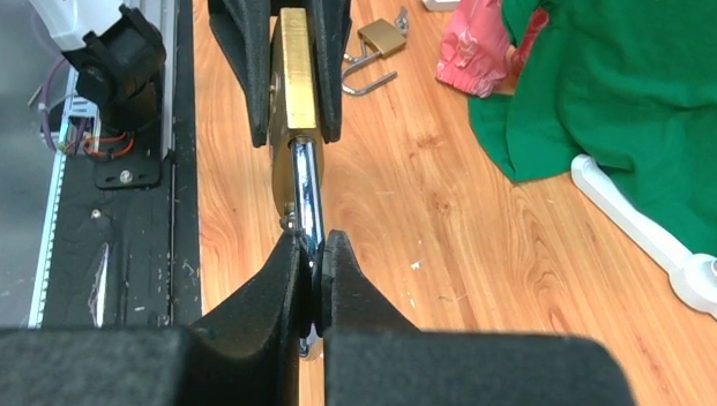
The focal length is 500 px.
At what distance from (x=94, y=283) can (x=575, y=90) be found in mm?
553

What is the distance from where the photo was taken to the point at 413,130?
0.629 meters

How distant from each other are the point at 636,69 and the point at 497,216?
211 millimetres

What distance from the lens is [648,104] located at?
21.01 inches

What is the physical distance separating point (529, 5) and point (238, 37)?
381mm

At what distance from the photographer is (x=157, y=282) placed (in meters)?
0.497

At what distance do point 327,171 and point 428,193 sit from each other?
0.122 metres

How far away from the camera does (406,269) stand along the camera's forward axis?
536 millimetres

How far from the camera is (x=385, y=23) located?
70.7 centimetres

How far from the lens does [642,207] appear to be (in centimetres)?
58.0

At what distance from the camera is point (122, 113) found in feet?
1.738

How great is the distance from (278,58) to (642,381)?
515mm

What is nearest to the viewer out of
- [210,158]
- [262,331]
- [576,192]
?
[262,331]

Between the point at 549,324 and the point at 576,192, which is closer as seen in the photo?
the point at 549,324

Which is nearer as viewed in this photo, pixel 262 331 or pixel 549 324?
pixel 262 331

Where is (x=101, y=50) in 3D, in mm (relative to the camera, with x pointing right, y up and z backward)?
(-244, 145, -453)

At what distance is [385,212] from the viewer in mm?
567

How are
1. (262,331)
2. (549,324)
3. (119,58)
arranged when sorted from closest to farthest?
(262,331) → (119,58) → (549,324)

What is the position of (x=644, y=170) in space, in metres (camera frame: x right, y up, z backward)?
(0.318, 0.037, -0.561)

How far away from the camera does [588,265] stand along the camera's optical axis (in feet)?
1.853

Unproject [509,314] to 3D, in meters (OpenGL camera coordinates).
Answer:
(0.156, -0.115, -0.526)

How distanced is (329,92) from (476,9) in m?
0.470

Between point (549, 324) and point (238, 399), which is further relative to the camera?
point (549, 324)
